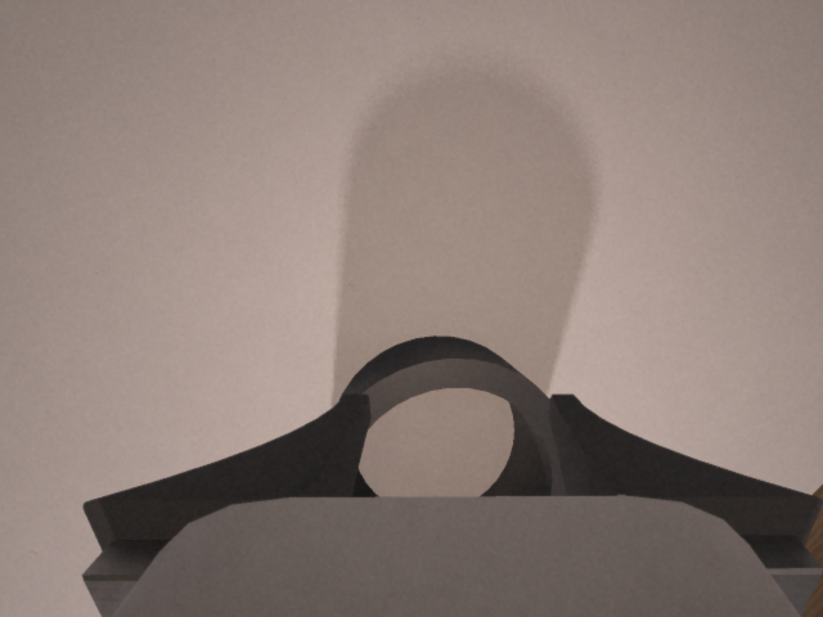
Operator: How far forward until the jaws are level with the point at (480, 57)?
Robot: Still 11.8cm.
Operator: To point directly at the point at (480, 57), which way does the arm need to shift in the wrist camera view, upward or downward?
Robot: It has to go up to point at the point at (480, 57).
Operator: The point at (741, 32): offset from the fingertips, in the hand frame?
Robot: 14.0cm to the right, 11.5cm up and 14.7cm forward from the fingertips.
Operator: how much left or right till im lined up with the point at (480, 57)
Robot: Roughly 0.9cm to the right.
